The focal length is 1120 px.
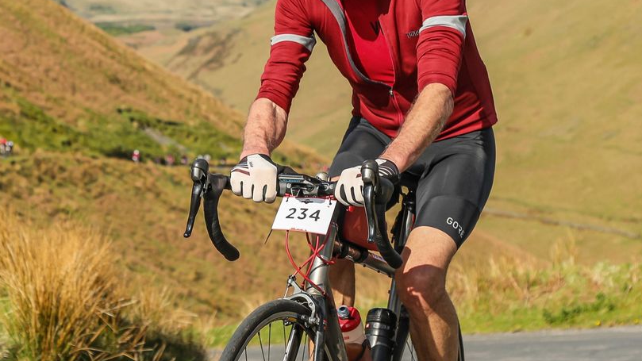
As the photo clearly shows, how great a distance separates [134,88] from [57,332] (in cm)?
4847

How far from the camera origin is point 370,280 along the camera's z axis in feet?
108

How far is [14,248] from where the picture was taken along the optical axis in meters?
8.47

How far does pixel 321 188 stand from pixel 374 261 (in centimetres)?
68

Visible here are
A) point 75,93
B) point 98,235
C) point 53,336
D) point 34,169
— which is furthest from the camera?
point 75,93

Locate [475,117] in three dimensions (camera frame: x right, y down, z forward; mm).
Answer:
(600, -247, 4369)

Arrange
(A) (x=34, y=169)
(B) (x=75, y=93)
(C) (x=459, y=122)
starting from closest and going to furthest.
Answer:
(C) (x=459, y=122), (A) (x=34, y=169), (B) (x=75, y=93)

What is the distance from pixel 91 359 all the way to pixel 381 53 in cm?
354

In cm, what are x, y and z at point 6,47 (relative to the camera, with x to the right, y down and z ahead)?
(-1409, -598, 4956)

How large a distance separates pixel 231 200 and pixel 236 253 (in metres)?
34.4

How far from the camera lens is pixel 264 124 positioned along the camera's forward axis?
13.3ft

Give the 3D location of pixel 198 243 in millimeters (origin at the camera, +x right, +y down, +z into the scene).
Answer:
(-3687, 1916, 33593)

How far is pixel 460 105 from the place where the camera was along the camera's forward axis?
4.37 metres

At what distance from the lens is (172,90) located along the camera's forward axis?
5744cm

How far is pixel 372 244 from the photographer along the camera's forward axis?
12.7 ft

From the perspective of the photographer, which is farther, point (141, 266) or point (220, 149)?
point (220, 149)

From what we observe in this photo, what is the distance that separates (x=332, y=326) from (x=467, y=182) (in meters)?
0.91

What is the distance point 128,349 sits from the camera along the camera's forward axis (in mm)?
7293

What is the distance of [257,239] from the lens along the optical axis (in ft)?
116

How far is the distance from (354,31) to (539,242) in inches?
2858

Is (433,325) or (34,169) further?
(34,169)

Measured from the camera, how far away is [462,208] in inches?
162

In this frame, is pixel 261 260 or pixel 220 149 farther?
pixel 220 149
